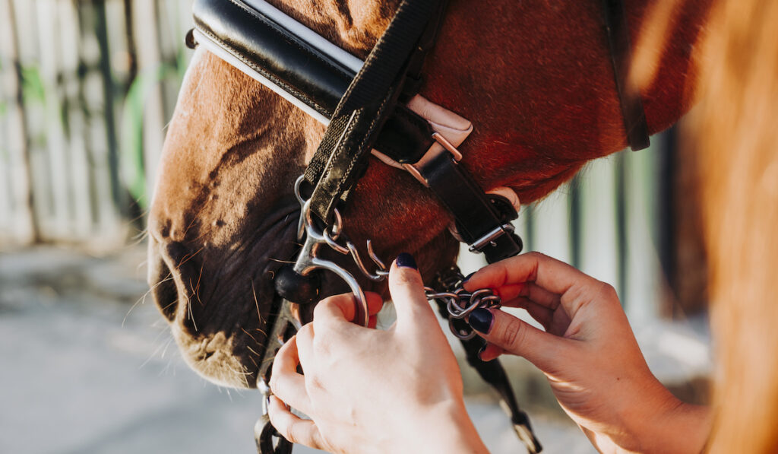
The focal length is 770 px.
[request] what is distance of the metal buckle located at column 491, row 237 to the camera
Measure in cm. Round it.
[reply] 49 centimetres.
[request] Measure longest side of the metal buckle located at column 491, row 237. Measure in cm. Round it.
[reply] 3 centimetres.
